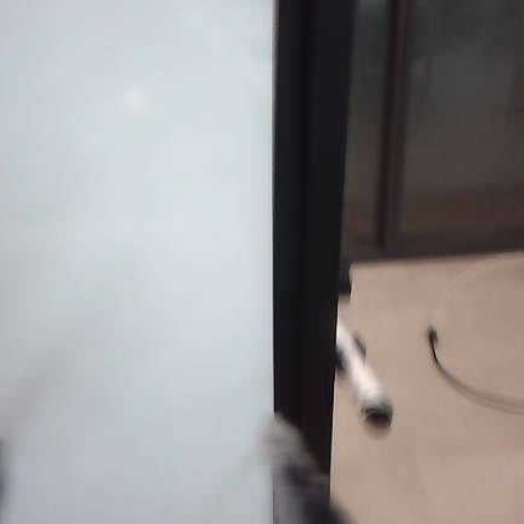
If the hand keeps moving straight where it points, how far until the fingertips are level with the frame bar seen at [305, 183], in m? 0.207 m
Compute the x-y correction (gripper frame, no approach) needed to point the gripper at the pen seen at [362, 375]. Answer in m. right: 0.108 m; down: 0.165 m
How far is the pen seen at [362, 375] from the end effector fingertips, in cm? 26.4 cm
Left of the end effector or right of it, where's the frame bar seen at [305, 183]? right
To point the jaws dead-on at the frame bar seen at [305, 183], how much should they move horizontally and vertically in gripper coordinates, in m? right: 0.067 m; down: 0.053 m
